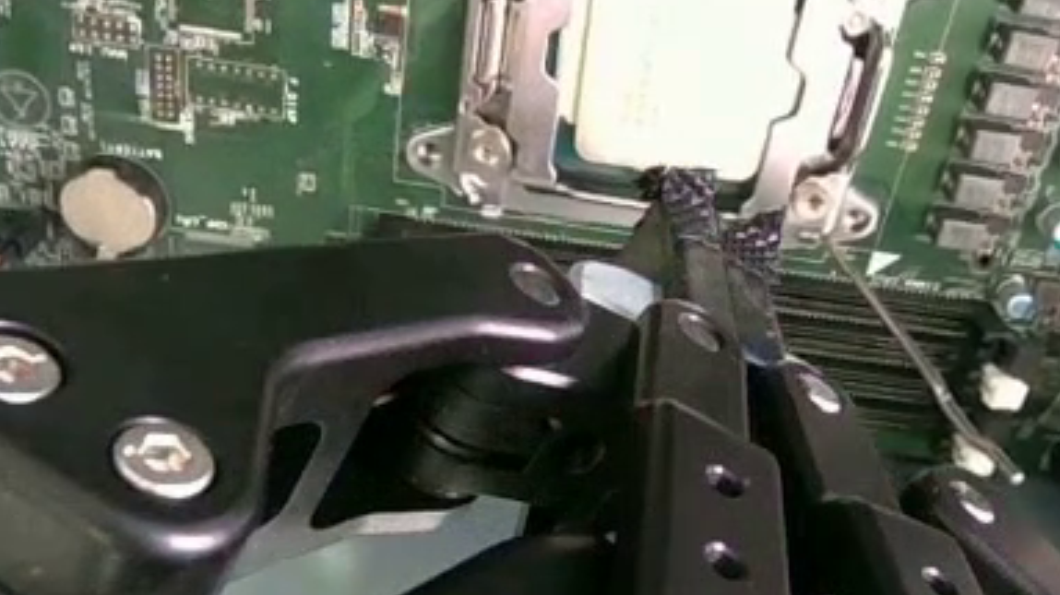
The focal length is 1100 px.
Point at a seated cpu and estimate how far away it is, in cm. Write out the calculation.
Location: (682, 62)
Edges: (582, 51), (798, 85)
Apparent span = sqrt((798 - 582)^2 + (85 - 51)^2) = 219 px
Actual span ≈ 4.3 cm
Depth = focal length * actual span / apparent span = 1100 * 4.3 / 219 = 21.6 cm
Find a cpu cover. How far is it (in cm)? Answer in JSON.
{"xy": [507, 37], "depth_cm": 21.4}
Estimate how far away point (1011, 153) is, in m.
0.227
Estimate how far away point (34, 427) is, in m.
0.069
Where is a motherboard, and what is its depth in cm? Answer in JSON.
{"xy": [228, 6], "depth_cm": 21.6}
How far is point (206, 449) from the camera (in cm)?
7.4
